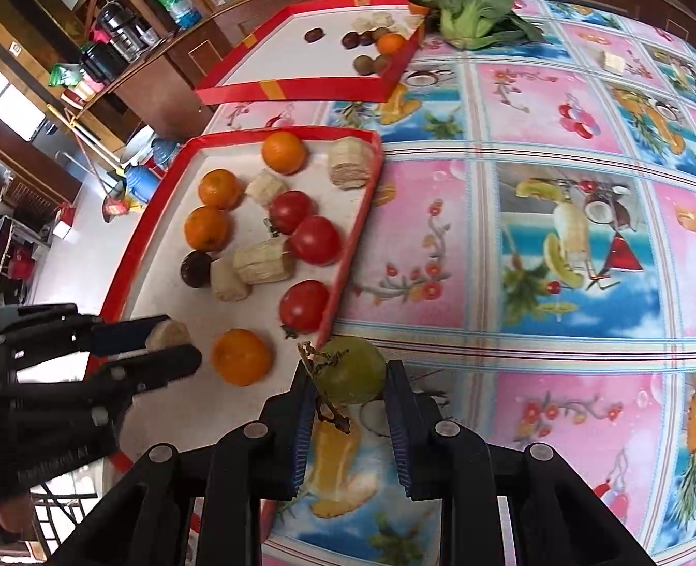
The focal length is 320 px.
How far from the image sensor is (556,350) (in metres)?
0.153

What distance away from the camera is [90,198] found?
2.148 meters

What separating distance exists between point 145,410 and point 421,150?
1.005ft

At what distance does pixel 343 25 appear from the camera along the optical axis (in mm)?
346

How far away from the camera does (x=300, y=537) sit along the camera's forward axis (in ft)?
0.498

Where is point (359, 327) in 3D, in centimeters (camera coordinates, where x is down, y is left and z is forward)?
(2.7, -0.7, 19.5)

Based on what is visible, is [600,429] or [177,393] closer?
[600,429]

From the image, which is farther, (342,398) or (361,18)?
(361,18)

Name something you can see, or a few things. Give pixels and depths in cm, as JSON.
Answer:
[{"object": "dark plum", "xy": [196, 268], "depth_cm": 21.5}, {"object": "desk", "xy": [572, 262], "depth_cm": 16.6}, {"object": "green grape-like fruit", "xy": [352, 368], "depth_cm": 10.3}]

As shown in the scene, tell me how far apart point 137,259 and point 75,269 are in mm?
2463

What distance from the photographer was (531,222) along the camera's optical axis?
18.4cm

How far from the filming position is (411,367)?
0.177 metres

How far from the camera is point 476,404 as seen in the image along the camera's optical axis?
15.7cm

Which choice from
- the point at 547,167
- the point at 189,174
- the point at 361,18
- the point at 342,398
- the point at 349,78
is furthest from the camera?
the point at 361,18

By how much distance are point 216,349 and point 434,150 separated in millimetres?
211

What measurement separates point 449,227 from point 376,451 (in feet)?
0.482

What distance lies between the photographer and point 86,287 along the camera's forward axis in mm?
1631

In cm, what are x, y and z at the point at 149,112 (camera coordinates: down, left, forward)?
(-83.3, 96.3, 116.7)
